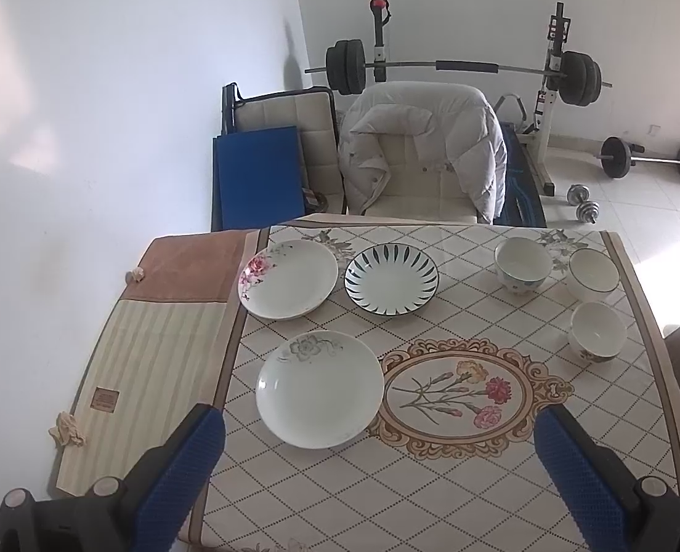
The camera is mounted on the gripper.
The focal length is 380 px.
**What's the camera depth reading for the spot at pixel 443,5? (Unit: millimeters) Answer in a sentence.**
The spot at pixel 443,5 sits about 1663 mm away.

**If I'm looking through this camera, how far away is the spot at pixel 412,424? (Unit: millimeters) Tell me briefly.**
Looks like 522 mm.

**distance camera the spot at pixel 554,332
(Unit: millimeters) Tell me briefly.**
Somewhere near 578 mm.

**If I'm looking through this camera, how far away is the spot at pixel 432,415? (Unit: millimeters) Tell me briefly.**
Approximately 526 mm.

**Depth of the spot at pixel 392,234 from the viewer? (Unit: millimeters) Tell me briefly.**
Roughly 794 mm from the viewpoint.

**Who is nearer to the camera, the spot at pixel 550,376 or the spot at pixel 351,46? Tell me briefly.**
Should be the spot at pixel 550,376.

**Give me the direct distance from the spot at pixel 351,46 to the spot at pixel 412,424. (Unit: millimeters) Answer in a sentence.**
It's about 1781 mm.

